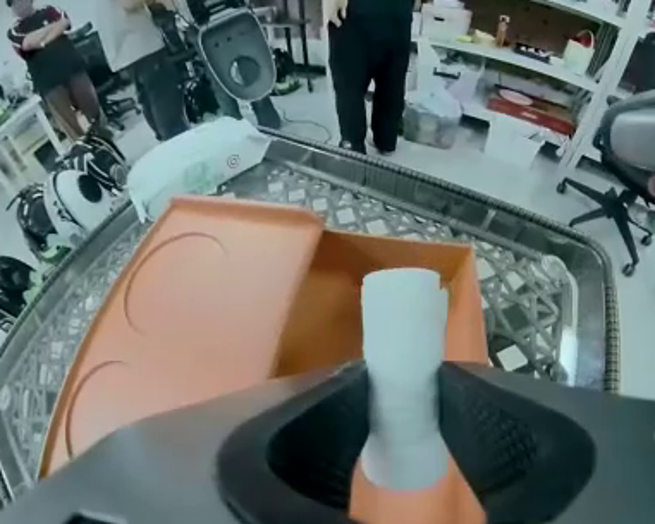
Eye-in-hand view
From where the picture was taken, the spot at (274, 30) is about 92 inches away.
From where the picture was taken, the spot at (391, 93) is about 44 inches away.
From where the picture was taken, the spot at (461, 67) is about 48 inches away.
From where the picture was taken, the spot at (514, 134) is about 47 inches away.
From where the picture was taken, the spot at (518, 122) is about 48 inches away.
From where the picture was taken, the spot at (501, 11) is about 45 inches away.
